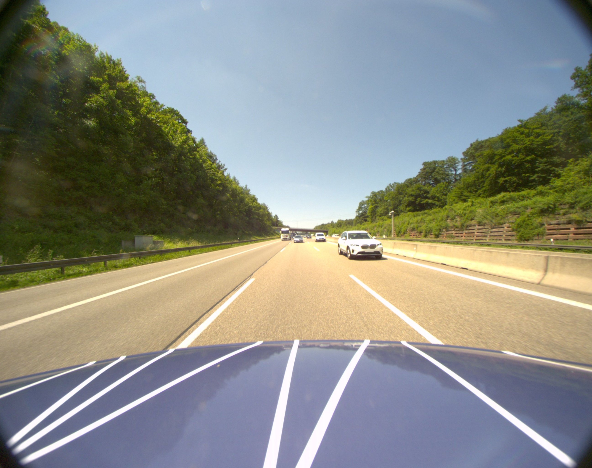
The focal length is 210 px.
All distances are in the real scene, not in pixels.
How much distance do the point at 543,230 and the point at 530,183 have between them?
2950cm

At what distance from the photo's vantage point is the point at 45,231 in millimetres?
12601

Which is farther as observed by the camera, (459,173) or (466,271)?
(459,173)

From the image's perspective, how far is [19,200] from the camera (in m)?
13.2

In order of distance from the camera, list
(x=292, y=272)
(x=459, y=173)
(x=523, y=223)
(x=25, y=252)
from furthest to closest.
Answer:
(x=459, y=173)
(x=523, y=223)
(x=25, y=252)
(x=292, y=272)

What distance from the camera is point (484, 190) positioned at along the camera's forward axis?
53619 millimetres

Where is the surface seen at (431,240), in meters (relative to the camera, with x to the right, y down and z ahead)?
(25.74, 0.82, 39.78)

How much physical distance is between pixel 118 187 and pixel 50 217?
7195 mm

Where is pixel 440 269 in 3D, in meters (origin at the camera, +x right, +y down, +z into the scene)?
(6.14, 1.41, 8.93)

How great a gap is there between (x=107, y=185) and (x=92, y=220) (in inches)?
186

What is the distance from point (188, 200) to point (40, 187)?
26.8 metres

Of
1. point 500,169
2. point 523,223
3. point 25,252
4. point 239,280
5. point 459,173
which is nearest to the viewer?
point 239,280

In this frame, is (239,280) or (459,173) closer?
(239,280)

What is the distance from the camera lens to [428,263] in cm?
1014

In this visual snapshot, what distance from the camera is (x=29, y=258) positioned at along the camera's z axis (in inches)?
351

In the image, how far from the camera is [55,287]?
7.71 meters

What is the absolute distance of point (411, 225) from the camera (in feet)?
178

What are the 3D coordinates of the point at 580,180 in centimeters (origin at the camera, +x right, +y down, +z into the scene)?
(3111, -611, 2286)

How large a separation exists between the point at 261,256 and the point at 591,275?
1510cm

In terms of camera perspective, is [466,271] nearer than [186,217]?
Yes

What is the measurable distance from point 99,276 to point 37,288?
2218 millimetres

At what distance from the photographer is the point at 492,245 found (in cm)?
2748

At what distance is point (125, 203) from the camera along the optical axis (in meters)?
20.0
